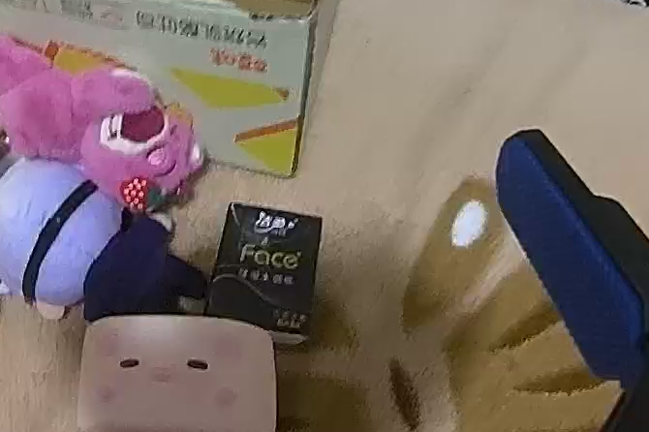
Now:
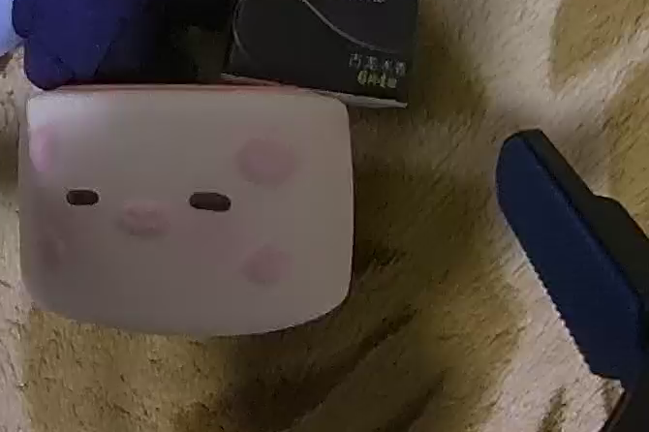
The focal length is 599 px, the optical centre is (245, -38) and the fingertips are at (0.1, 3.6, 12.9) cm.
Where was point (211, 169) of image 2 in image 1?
[198, 350]
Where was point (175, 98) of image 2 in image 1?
[177, 319]
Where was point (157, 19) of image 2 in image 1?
[166, 291]
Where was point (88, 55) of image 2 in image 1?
[127, 305]
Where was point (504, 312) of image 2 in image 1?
out of view
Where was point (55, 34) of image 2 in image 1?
[108, 294]
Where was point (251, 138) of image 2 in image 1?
[220, 336]
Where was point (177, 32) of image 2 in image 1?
[177, 298]
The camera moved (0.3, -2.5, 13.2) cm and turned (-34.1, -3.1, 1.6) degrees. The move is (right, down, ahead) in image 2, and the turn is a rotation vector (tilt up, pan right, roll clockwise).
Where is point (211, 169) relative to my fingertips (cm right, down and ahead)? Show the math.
In image 1: (198, 350)
Lens distortion: too large to triangulate
Depth by eye ≈ 11.0 cm
Right of the camera ≈ -0.6 cm
Down from the camera ≈ 4.0 cm
From the fingertips = (right, down, depth) - fingertips = (-0.6, 4.0, 11.0) - (0.1, 3.6, 12.9) = (-0.7, 0.4, -1.9) cm
Between the fingers? yes
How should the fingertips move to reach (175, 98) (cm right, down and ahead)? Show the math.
In image 1: (177, 319)
Lens distortion: too large to triangulate
Depth by eye ≈ 11.6 cm
Right of the camera = (x - centre x) · depth / focal length = (175 - 245) · 11.6 / 599 = -1.4 cm
Down from the camera = (y - centre y) · depth / focal length = (98 - (-38)) · 11.6 / 599 = 2.6 cm
From the fingertips = (right, down, depth) - fingertips = (-1.4, 2.6, 11.6) - (0.1, 3.6, 12.9) = (-1.5, -1.0, -1.3) cm
Between the fingers? maybe
